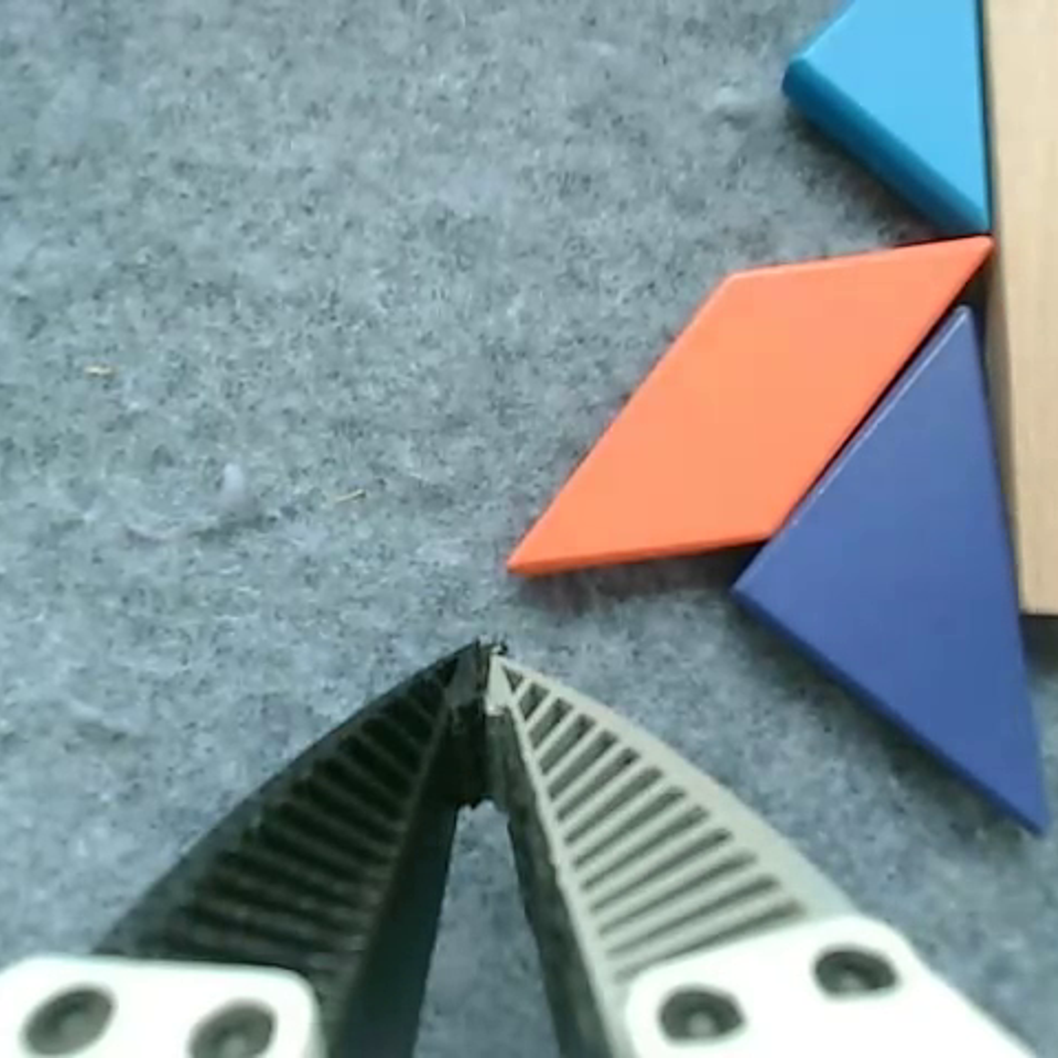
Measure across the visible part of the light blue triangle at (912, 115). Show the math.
True size ≈ 2.2 cm
Edge pixels: (803, 115), (984, 115)
Size in pixels = 984 - 803 = 181 px
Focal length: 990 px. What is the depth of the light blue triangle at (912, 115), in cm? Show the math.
Depth = focal length × true size / size in pixels = 990 × 2.2 / 181 = 12.0 cm
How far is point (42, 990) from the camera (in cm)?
7.2
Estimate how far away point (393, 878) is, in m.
0.09
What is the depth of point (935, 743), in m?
0.12
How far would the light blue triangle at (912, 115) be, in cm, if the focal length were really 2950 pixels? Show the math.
Depth = focal length × true size / size in pixels = 2950 × 2.2 / 181 = 35.9 cm
